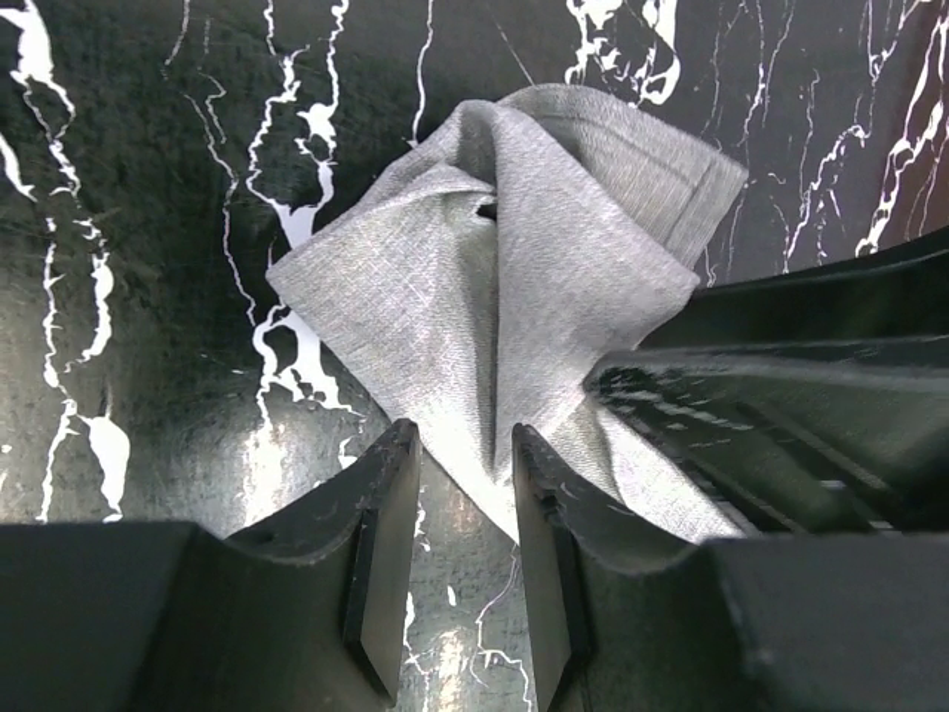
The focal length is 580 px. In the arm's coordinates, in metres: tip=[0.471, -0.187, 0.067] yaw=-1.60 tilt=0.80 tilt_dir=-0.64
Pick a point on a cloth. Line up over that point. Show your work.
Cloth: pixel (472, 319)
Where the gripper would land: (417, 403)
Gap right in the image ≈ 0.017 m
Gap up in the image ≈ 0.025 m
Image right, in the arm's axes = (cos(yaw), sin(yaw)) = (cos(-1.60), sin(-1.60)) = (-0.029, -1.000)
Image up, in the arm's axes = (-sin(yaw), cos(yaw)) = (1.000, -0.029)
Move = gap right × image right + gap up × image up = 0.017 × (-0.029, -1.000) + 0.025 × (1.000, -0.029) = (0.025, -0.018) m
Goal = tip + move = (0.471, -0.187) + (0.025, -0.018) = (0.496, -0.205) m
Distance to move = √(0.025² + (-0.018)²) = 0.031 m
Lined up already (within 0.02 m)? 0.031 ≥ 0.02, so no
